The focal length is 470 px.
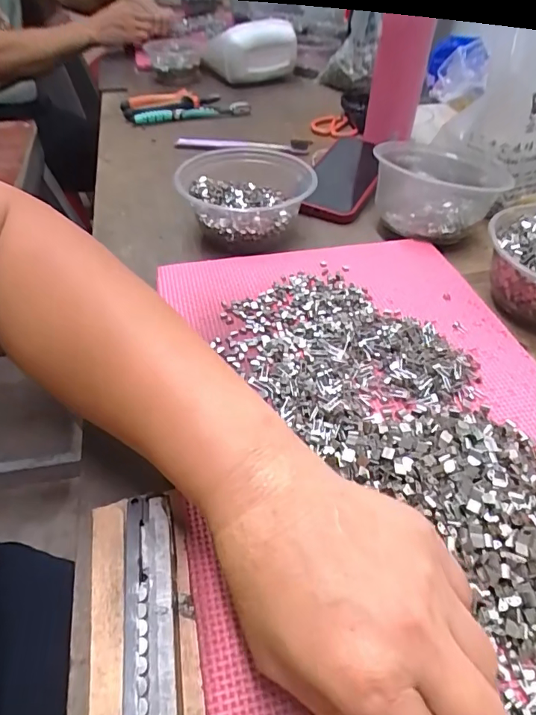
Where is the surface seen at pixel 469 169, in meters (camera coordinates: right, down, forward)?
(0.227, -0.213, 0.530)

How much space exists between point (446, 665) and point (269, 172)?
47.9cm

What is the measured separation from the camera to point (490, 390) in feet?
1.087

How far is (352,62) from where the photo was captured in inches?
32.34

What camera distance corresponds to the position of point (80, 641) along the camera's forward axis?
22.8 centimetres

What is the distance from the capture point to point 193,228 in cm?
50.1

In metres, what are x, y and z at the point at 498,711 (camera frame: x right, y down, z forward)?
(0.077, 0.118, 0.157)

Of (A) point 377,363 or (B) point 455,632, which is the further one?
(A) point 377,363

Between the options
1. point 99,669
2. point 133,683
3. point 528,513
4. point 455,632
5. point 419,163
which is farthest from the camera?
point 419,163

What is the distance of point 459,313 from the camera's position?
0.389 metres

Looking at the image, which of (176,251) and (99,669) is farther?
(176,251)

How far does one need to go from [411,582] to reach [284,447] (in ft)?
0.227

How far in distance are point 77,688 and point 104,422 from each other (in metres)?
0.121

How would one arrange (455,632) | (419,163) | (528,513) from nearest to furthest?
(455,632), (528,513), (419,163)

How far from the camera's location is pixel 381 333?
0.355 metres

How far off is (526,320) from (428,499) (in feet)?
0.738

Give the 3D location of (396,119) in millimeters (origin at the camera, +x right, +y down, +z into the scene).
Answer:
(173, -323, 635)

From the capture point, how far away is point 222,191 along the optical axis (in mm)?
461

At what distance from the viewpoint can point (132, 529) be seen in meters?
0.237

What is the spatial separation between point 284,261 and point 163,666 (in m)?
0.348

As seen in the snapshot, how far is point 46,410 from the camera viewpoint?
118.4cm

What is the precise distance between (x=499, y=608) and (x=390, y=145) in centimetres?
45.1
